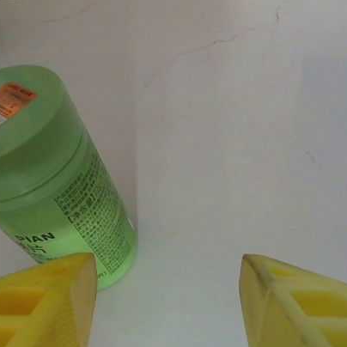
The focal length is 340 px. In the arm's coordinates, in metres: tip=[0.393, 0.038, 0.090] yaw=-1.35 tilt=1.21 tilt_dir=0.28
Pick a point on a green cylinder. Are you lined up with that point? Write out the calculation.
Green cylinder: pixel (29, 166)
Going straight down, the gripper lands at: (196, 338)
Gap right in the picture ≈ -0.039 m
Gap up in the picture ≈ 0.026 m
Picture right, in the arm's axes = (cos(yaw), sin(yaw)) = (cos(-1.35), sin(-1.35)) = (0.219, -0.976)
Picture up, in the arm's axes = (-sin(yaw), cos(yaw)) = (0.976, 0.219)
Move = gap right × picture right + gap up × picture up = -0.039 × (0.219, -0.976) + 0.026 × (0.976, 0.219) = (0.017, 0.044) m
Target = tip + move = (0.393, 0.038) + (0.017, 0.044) = (0.410, 0.082) m
Distance to move = √(0.017² + 0.044²) = 0.047 m
Lined up (within 0.02 m)? 0.047 ≥ 0.02, so no
